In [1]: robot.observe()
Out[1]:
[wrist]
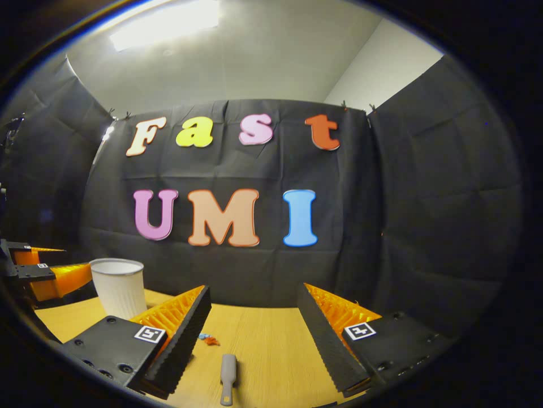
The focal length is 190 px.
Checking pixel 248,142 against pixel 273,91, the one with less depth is pixel 248,142.
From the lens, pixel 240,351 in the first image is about 34.9cm away.
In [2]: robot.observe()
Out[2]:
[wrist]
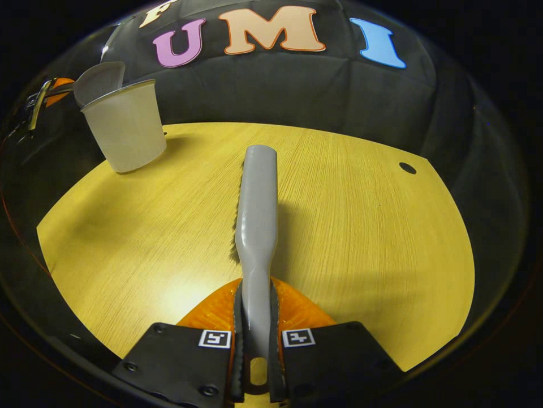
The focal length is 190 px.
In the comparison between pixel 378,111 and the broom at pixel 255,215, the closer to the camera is the broom at pixel 255,215.
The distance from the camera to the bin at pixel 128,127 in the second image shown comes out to 26.3cm.
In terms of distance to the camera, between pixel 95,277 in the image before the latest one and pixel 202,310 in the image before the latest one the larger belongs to pixel 95,277 in the image before the latest one.
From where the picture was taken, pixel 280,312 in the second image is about 8.9cm away.
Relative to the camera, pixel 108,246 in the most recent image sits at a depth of 18.6cm.
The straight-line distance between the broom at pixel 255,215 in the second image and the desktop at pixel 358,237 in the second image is 14.6cm.
